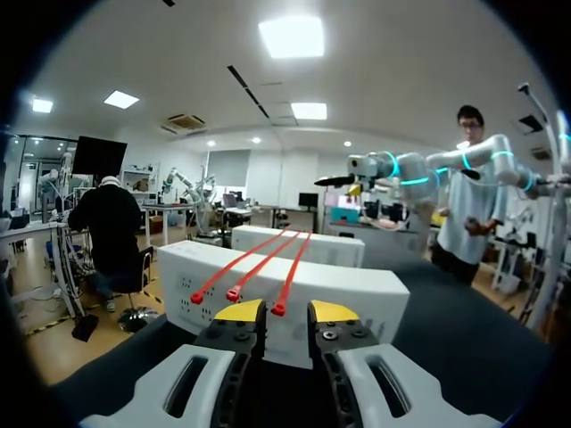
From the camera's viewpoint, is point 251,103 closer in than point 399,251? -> No.
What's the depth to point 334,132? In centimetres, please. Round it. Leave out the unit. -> 366
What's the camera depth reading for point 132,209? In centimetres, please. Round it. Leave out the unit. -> 96
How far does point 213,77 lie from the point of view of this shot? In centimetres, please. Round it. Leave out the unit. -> 189
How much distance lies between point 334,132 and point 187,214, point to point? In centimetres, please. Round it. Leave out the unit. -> 418
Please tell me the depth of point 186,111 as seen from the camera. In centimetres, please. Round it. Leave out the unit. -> 281
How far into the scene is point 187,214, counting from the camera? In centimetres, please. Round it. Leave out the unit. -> 458
